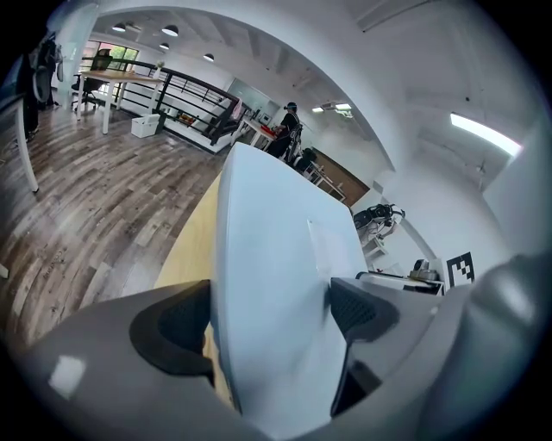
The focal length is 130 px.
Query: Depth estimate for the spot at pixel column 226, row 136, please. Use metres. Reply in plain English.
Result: 2.81 metres.
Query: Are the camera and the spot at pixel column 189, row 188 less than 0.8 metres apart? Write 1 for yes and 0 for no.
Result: 0
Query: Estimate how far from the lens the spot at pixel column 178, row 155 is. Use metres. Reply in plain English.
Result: The camera is 1.47 metres from the spot at pixel column 178, row 155.
